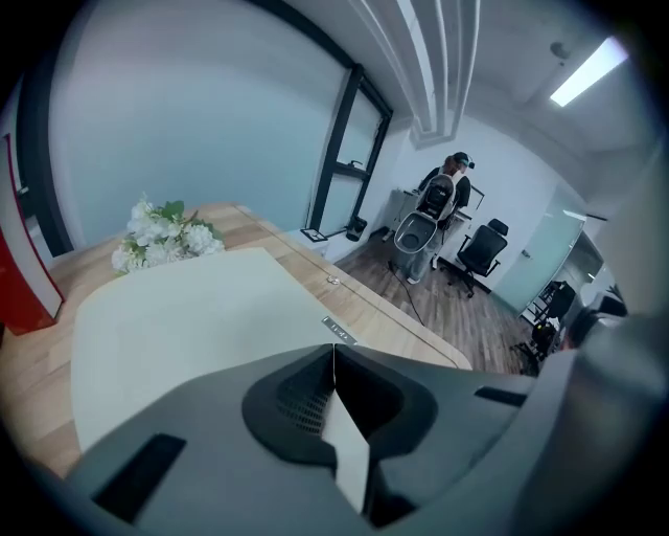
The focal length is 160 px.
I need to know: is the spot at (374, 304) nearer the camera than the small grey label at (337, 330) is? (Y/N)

N

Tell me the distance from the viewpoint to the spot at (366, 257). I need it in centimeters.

Close to 195.1 centimeters.

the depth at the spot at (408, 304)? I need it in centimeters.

Its depth is about 144.5 centimeters.

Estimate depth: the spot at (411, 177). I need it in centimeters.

Around 225.9 centimeters.

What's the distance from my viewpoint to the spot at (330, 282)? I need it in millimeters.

I'd estimate 280 millimeters.

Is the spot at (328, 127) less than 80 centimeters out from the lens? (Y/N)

N

